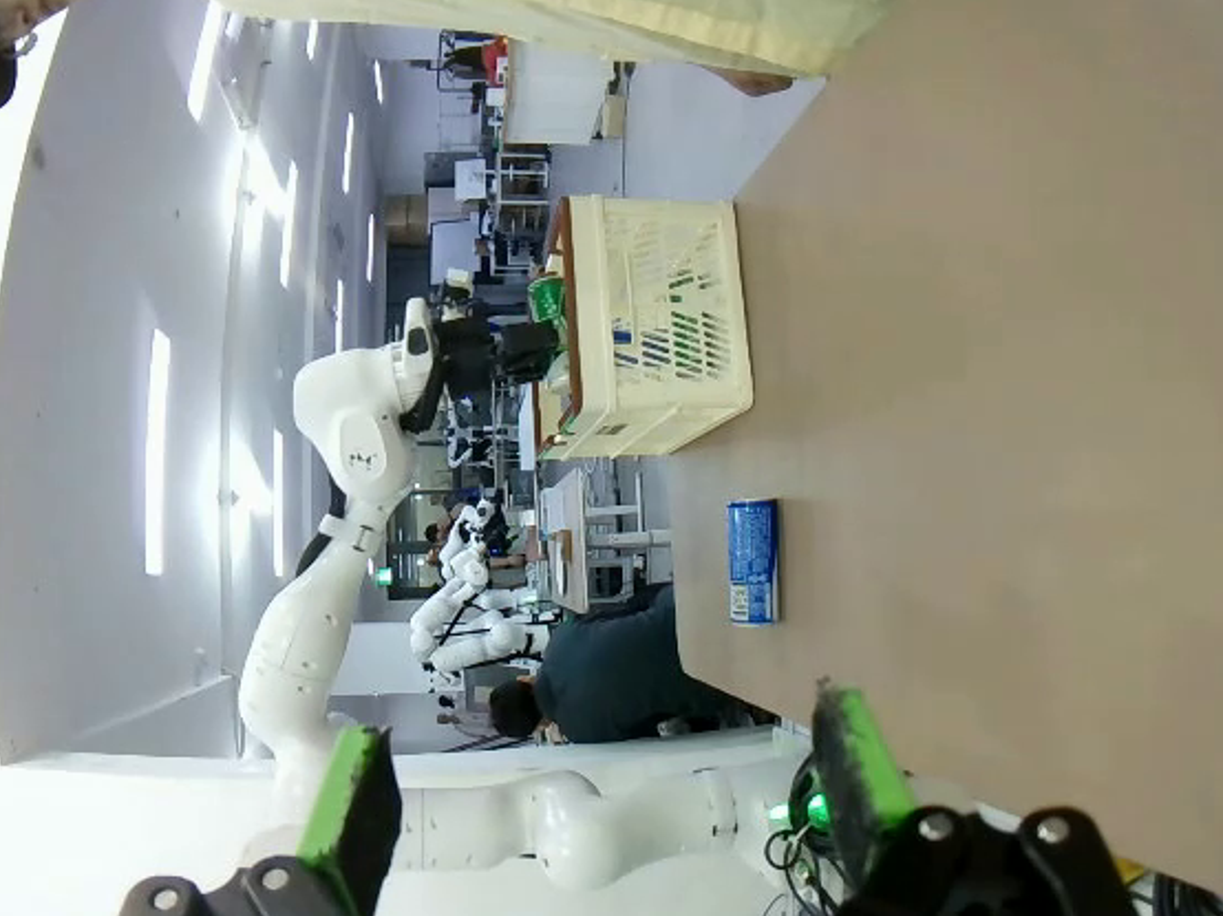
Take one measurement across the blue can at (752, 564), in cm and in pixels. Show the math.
True size ≈ 13.2 cm
Opposite edges: (752, 502), (752, 625)
Size in pixels = 625 - 502 = 123 px
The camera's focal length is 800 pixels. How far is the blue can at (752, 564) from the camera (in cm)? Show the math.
Depth = focal length * true size / size in pixels = 800 * 13.2 / 123 = 85.9 cm
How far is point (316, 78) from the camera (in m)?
4.658
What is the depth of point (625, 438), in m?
1.034
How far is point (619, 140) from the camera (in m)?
4.976
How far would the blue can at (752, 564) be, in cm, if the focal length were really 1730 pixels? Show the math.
Depth = focal length * true size / size in pixels = 1730 * 13.2 / 123 = 185.7 cm
